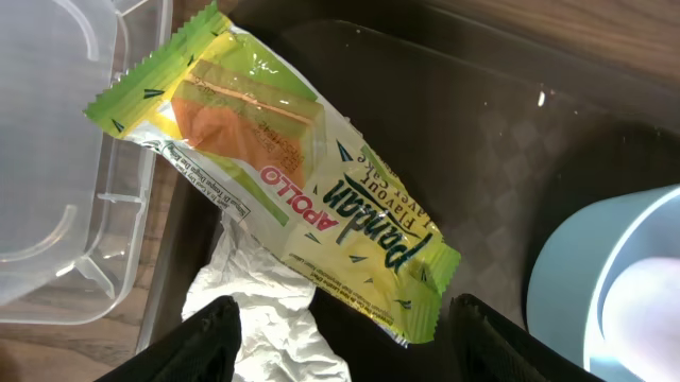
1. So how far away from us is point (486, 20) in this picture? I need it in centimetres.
About 16.1 centimetres from the camera.
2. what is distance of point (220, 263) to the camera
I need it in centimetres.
About 12.7 centimetres.
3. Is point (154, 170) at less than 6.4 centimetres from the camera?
No.
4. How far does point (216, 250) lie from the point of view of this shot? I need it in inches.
5.1 inches, roughly.
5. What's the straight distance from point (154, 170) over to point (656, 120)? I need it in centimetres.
24.1 centimetres
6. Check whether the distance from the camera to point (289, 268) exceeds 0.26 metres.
No.
